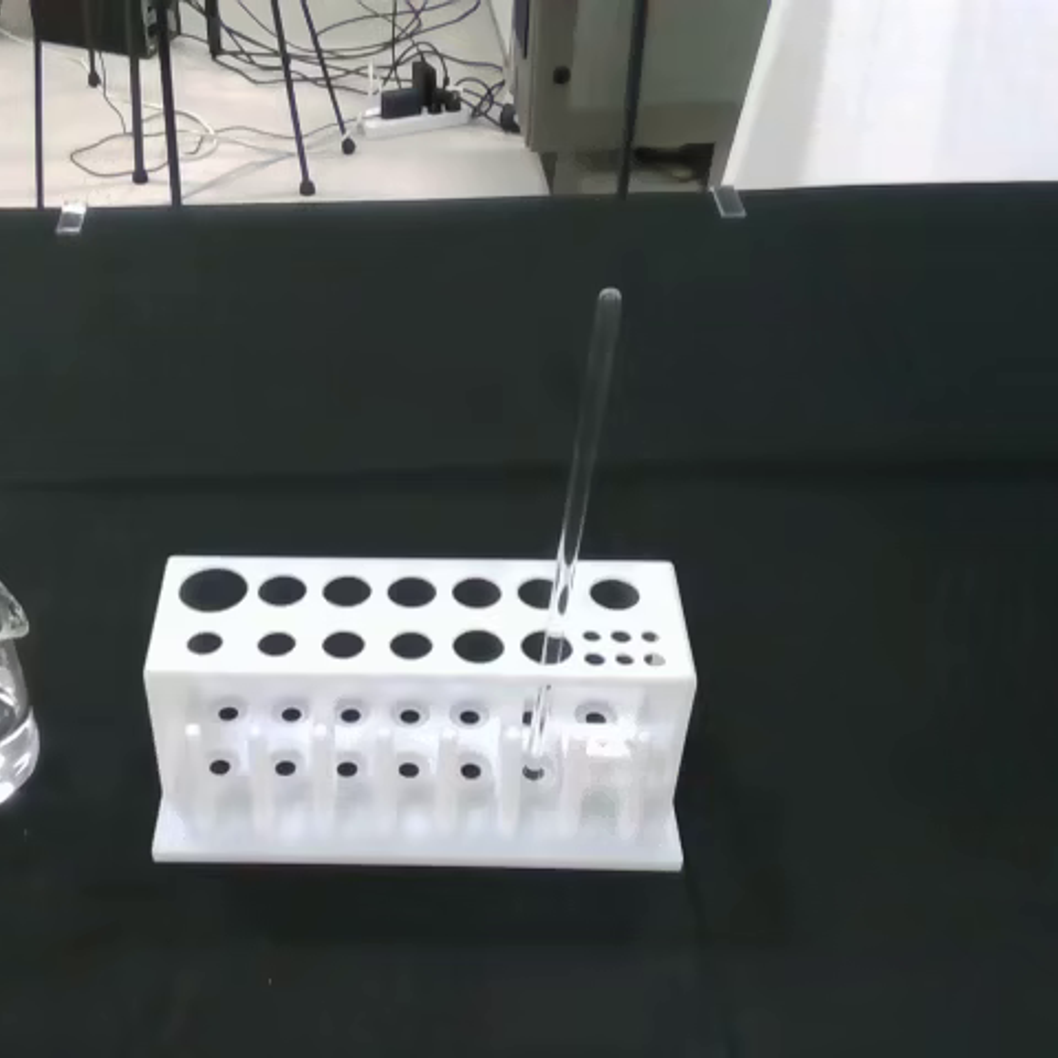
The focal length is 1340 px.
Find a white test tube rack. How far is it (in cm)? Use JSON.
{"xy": [417, 706], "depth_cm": 56.2}
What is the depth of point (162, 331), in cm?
90.8
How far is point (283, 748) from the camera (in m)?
0.572
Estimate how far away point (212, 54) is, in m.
3.138
